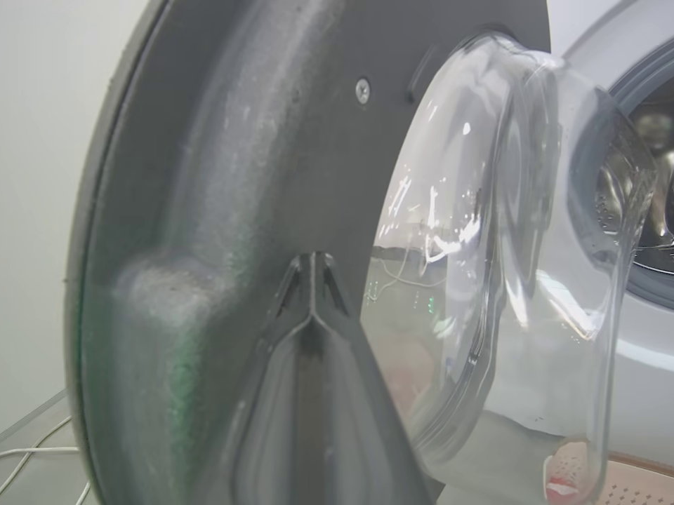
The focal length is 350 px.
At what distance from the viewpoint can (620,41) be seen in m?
0.359

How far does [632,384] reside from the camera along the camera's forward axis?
19.36 inches

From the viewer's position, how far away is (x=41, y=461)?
2.141ft

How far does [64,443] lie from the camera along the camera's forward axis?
0.684m

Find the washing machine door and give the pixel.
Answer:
(222,175)

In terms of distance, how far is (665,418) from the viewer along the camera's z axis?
492mm
